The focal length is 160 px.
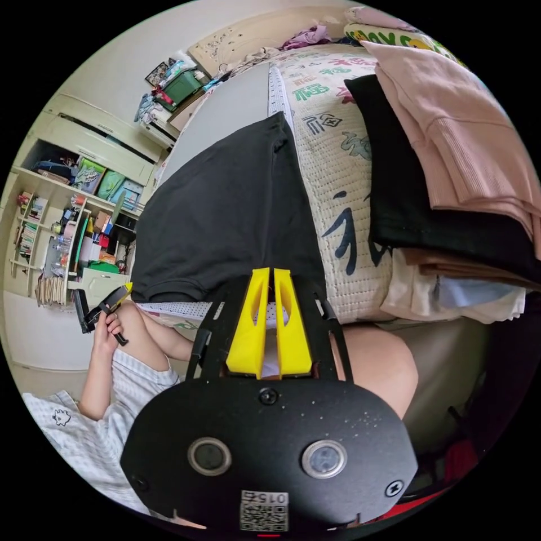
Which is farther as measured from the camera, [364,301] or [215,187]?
[215,187]

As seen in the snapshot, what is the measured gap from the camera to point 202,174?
0.886ft

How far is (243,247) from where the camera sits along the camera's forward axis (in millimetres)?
191

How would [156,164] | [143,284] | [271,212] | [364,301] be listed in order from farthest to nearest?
[156,164] > [143,284] > [271,212] > [364,301]

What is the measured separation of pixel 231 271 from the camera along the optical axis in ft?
0.626

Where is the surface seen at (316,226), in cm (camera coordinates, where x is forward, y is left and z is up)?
(17.9, -5.7, 5.5)

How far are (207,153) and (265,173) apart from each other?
0.681 feet

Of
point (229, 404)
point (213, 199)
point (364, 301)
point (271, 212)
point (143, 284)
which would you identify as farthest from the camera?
point (143, 284)

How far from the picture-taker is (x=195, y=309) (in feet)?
0.822

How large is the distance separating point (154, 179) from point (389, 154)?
2.729 m

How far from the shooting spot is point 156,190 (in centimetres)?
38.9

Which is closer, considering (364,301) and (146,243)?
(364,301)

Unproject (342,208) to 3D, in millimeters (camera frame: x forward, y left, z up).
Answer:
(168, -87, 76)

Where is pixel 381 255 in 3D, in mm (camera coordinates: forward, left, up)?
(141, -117, 19)

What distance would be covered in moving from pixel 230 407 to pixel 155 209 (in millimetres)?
473

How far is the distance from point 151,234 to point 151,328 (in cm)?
31.3

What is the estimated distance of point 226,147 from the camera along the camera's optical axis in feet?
0.825

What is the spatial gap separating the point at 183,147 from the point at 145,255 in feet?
1.414

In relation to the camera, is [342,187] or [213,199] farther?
[213,199]

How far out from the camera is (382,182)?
121 mm

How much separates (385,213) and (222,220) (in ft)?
0.657

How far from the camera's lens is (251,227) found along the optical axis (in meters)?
0.191

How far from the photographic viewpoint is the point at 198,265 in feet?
0.727
